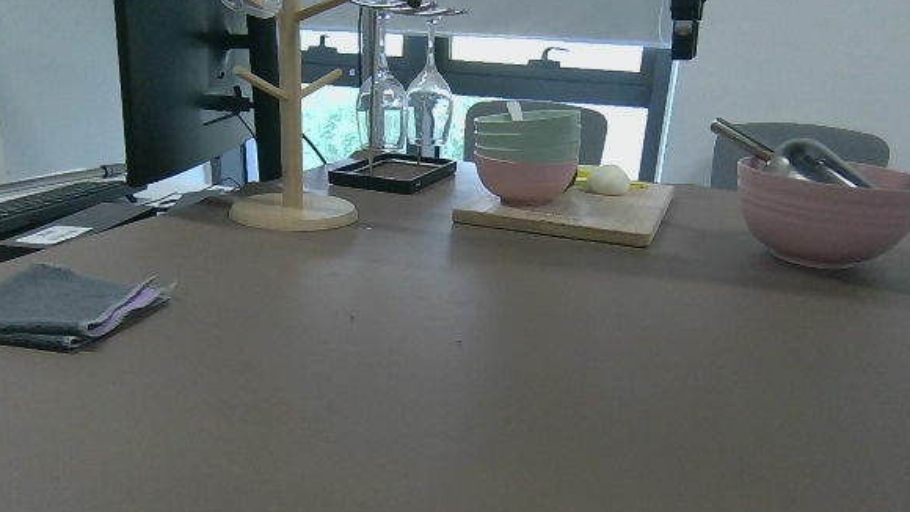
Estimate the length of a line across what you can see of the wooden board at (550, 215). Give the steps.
Real size ~ 25.9 cm
Opposite edges: (454, 215), (662, 215)
Size in pixels = 662 - 454 = 208 px
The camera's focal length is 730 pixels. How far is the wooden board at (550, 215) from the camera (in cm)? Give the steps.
Distance from the camera = focal length * real size / size in pixels = 730 * 25.9 / 208 = 90.9 cm
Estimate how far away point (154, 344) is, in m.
0.503
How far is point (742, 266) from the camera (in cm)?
76.4
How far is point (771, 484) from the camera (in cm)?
38.3
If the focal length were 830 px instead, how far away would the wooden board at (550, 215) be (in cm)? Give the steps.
Distance from the camera = focal length * real size / size in pixels = 830 * 25.9 / 208 = 103.4 cm
